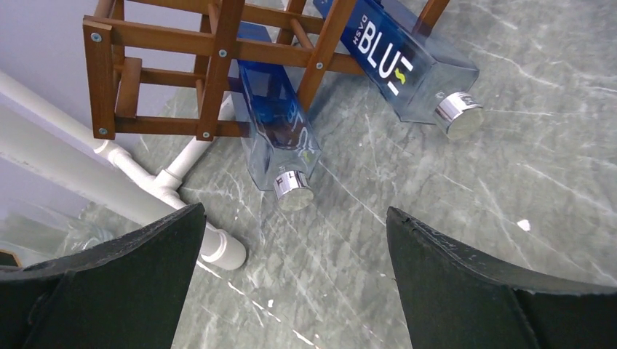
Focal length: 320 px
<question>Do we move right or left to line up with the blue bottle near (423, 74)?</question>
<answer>right</answer>
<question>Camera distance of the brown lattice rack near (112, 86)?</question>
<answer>about 30.0 cm</answer>
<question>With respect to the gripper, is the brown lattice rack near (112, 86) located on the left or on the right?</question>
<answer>left</answer>
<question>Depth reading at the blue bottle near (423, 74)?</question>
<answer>about 25.4 cm</answer>
